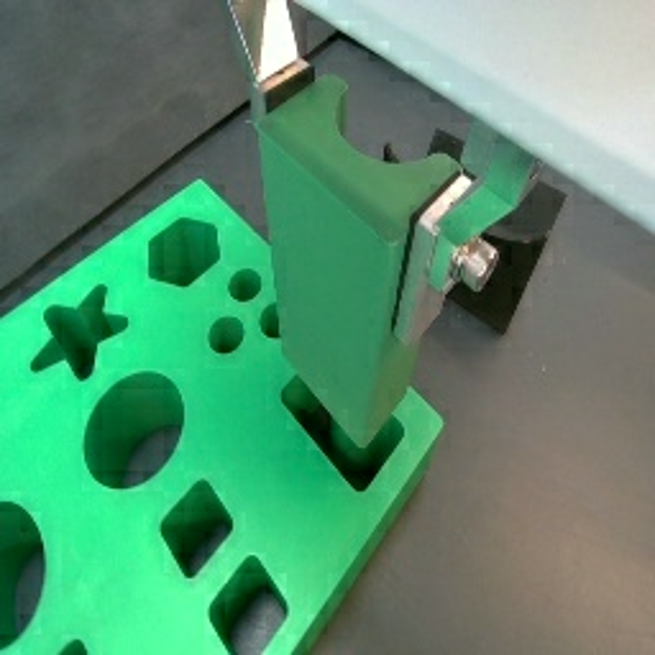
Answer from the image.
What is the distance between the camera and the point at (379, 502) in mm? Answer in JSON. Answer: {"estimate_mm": 197}
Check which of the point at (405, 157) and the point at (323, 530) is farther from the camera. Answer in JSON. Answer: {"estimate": "point at (405, 157)"}
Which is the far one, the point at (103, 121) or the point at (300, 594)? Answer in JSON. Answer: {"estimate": "point at (103, 121)"}
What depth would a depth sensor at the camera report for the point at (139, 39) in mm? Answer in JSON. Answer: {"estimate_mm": 382}
